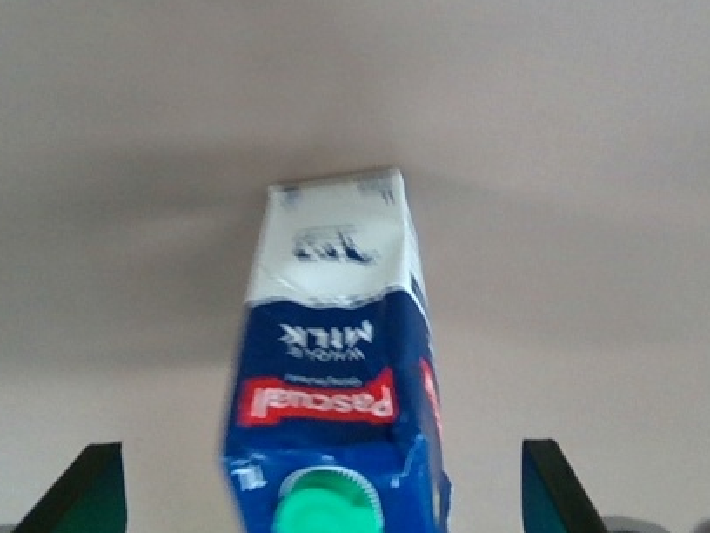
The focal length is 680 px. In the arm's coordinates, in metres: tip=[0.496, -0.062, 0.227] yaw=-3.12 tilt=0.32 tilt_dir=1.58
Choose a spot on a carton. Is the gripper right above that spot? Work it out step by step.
Carton: at (338, 424)
Where the gripper would land: (343, 137)
Error right in the image ≈ 0.000 m
Error up in the image ≈ -0.040 m
Image right, in the arm's axes = (cos(yaw), sin(yaw)) = (cos(-3.12), sin(-3.12)) = (-1.000, -0.022)
Image up, in the arm's axes = (-sin(yaw), cos(yaw)) = (0.022, -1.000)
Move = error right × image right + error up × image up = 0.000 × (-1.000, -0.022) + (-0.040) × (0.022, -1.000) = (-0.001, 0.040) m
Target = tip + move = (0.496, -0.062) + (-0.001, 0.040) = (0.495, -0.022) m
Distance to move = √((-0.001)² + 0.040²) = 0.040 m
Lined up (within 0.02 m)? 0.040 ≥ 0.02, so no
